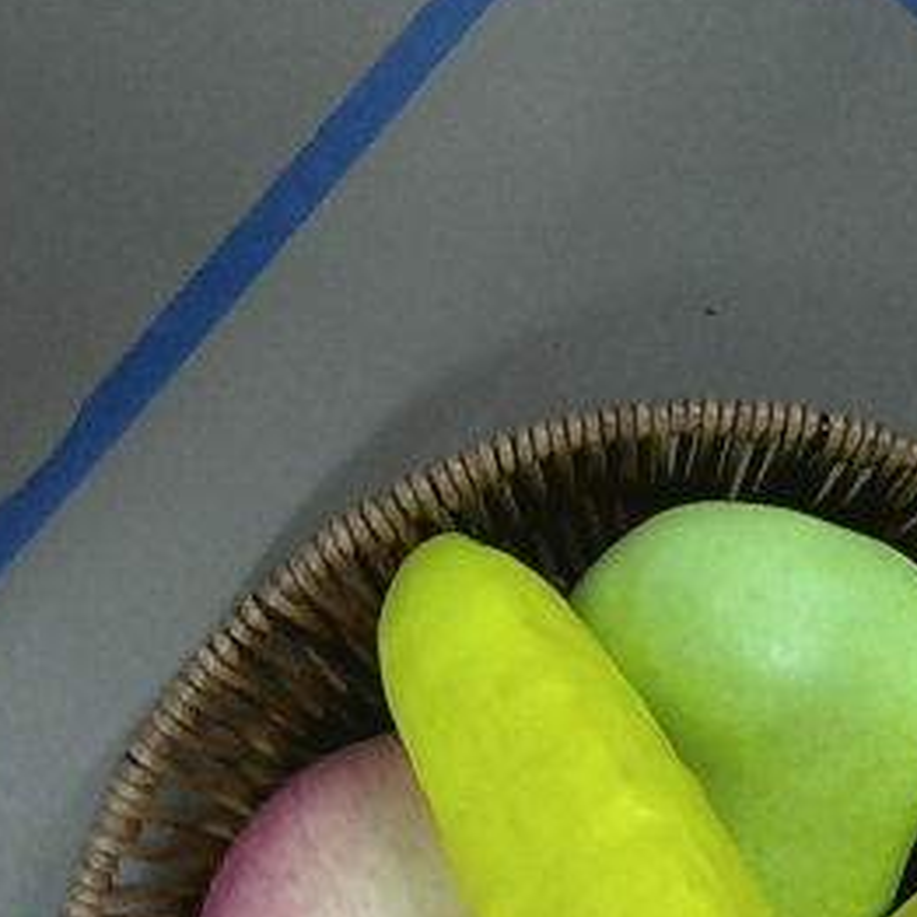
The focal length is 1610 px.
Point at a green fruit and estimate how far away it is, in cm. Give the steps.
Position in the image: (792, 649)
Opposite edges: (696, 505), (915, 834)
Size in the image = √((915 − 696)² + (834 − 505)²) = 395 px
Physical size ≈ 6.8 cm
Distance from the camera = focal length × physical size ÷ size in the image = 1610 × 6.8 ÷ 395 = 27.7 cm
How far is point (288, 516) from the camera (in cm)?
33.0
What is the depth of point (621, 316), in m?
0.341
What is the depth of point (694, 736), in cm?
27.4
